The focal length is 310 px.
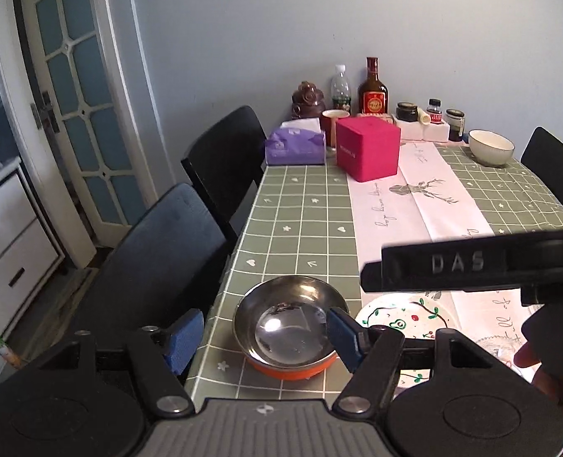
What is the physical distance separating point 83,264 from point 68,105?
94.7cm

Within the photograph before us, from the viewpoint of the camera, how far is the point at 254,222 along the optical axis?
1.889ft

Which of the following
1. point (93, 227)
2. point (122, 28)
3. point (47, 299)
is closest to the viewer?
point (122, 28)

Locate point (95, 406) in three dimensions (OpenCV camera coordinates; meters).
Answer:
(-0.040, 0.038, 0.050)

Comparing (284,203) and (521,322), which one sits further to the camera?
(284,203)

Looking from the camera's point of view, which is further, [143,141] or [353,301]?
[143,141]

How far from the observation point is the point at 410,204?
0.591 meters

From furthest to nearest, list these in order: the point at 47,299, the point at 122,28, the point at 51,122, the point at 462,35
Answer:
the point at 47,299 > the point at 51,122 > the point at 122,28 > the point at 462,35

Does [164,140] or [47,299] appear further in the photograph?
[47,299]

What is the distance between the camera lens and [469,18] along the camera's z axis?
674 mm

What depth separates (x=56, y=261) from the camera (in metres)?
1.454

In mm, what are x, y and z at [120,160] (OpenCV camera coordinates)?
(-763, -332, 1310)

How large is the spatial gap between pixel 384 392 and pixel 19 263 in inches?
69.72

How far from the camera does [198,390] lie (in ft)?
1.023

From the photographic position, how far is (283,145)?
736mm

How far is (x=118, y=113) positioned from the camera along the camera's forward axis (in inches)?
40.26

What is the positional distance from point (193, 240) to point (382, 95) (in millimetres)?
716

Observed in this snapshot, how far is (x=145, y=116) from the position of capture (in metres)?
1.021

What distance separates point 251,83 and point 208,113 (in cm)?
18.8

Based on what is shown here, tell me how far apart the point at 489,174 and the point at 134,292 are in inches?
32.85

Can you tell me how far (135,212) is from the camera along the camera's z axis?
1.493m

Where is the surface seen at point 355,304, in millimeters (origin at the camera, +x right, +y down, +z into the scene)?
(102, 103, 404)

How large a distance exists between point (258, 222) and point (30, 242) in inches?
57.80
